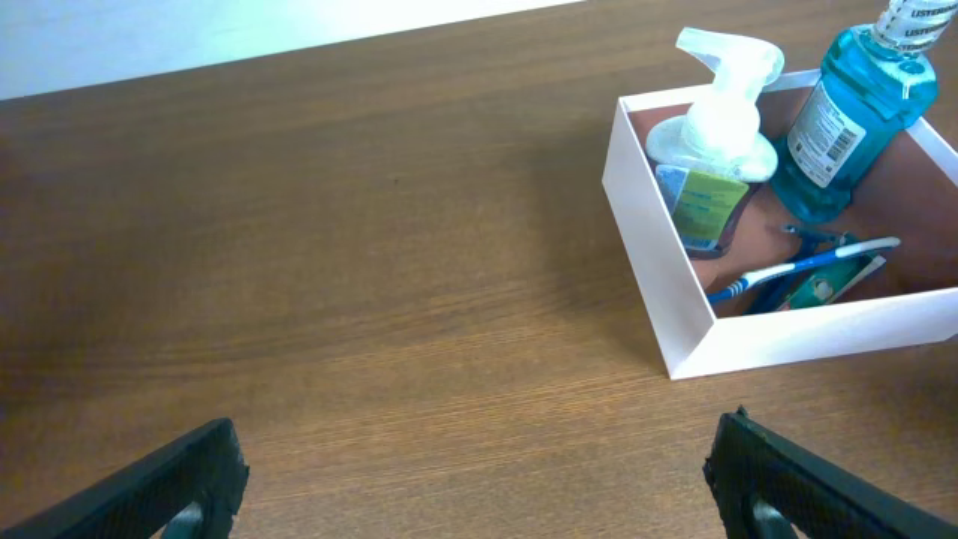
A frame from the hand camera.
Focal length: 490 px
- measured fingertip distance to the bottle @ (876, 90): 36.0 cm
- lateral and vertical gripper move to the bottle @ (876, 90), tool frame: right 25.2 cm, up 4.0 cm
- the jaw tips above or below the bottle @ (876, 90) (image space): below
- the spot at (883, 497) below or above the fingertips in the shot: below
